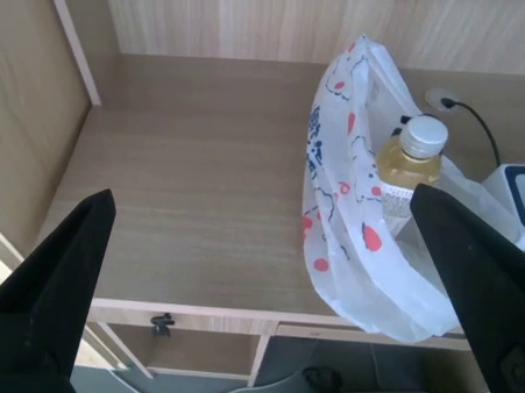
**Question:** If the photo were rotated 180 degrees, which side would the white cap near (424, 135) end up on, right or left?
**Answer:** left

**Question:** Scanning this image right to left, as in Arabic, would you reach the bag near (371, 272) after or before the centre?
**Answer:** before

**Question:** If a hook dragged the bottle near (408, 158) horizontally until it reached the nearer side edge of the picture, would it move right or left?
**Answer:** right

